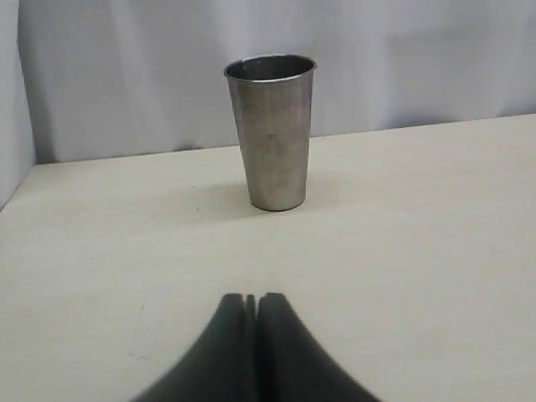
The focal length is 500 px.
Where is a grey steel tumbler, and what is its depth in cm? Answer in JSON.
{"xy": [270, 86], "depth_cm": 44.0}
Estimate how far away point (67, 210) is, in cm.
56.1
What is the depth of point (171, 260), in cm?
45.9
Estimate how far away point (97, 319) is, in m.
0.398
